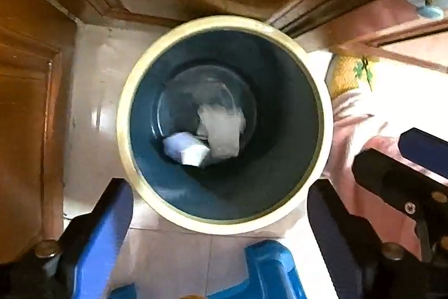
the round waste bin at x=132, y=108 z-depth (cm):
35
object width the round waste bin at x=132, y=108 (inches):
9
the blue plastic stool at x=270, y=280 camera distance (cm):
49
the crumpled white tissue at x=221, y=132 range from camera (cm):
56
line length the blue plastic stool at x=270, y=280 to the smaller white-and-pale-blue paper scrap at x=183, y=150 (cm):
27
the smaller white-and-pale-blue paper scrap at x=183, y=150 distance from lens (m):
0.51
